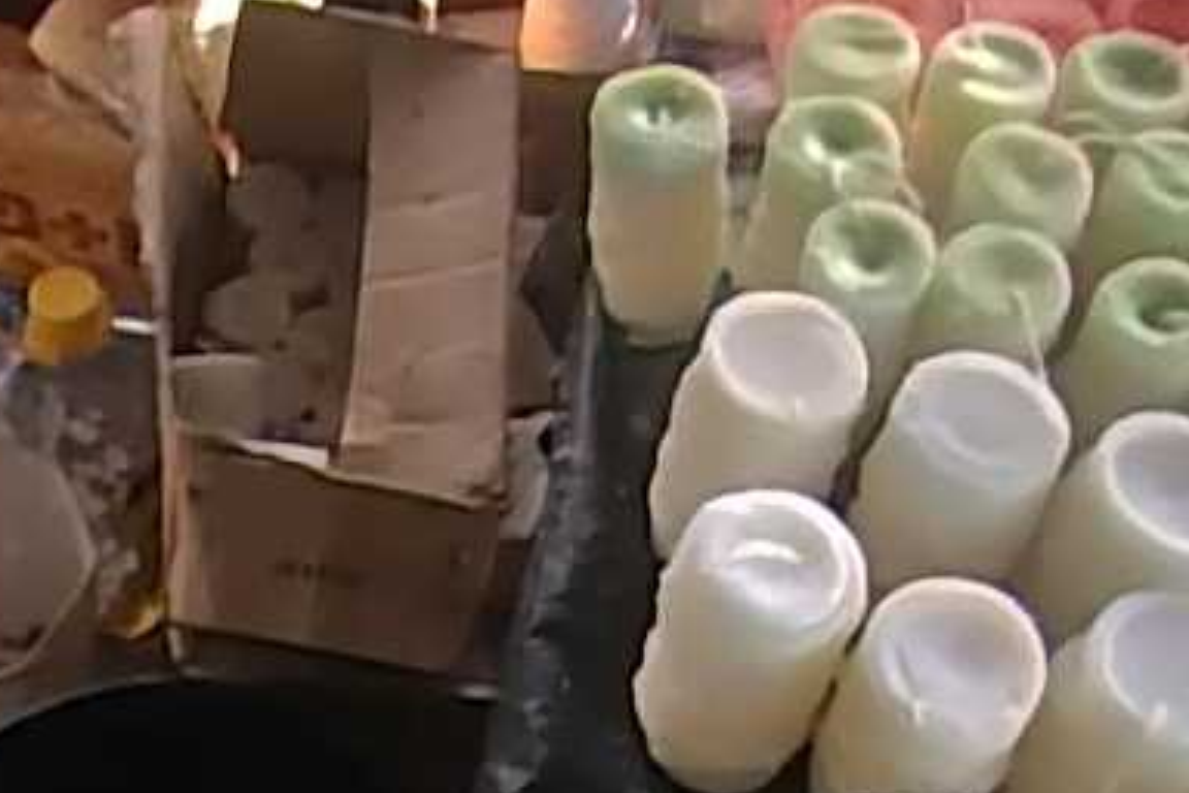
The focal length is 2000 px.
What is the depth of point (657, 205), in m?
0.791
